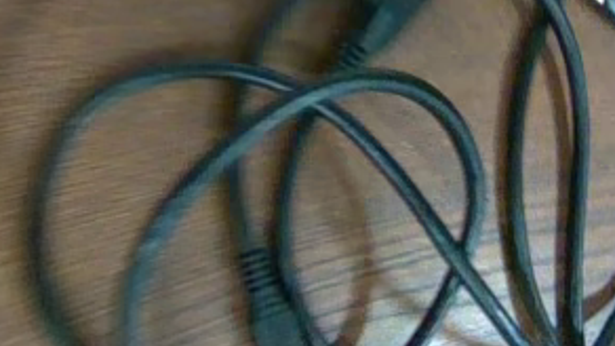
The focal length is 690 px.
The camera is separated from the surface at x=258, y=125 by 20.5 cm.
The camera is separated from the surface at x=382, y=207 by 23.3 cm.
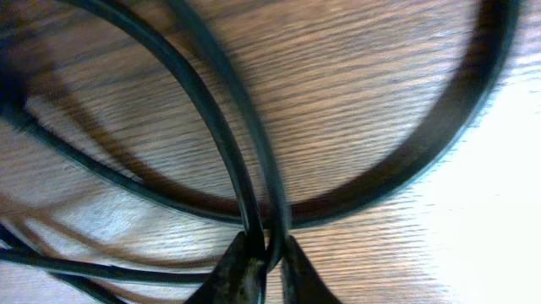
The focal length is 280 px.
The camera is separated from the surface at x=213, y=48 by 8.0 cm.
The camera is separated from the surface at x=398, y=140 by 8.3 cm.
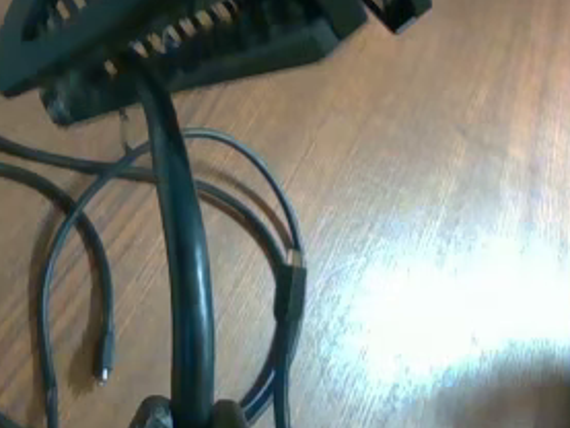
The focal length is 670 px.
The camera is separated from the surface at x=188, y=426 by 8.4 cm.
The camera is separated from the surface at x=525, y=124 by 60.3 cm.
